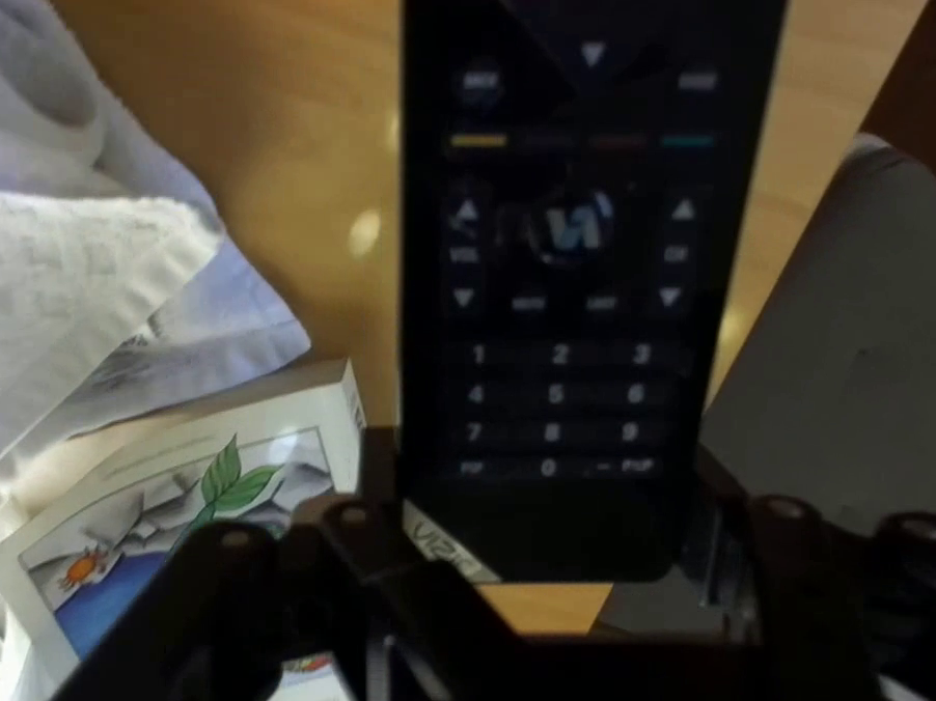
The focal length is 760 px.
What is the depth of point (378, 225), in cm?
26.1
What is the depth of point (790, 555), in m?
0.105
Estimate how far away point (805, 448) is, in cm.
60.8
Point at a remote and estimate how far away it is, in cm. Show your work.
Pixel: (586, 97)
Endpoints: (401, 285), (725, 290)
Apparent size = sqrt((725 - 401)^2 + (290 - 285)^2) = 324 px
Physical size ≈ 5.3 cm
Depth = focal length * physical size / apparent size = 760 * 5.3 / 324 = 12.4 cm
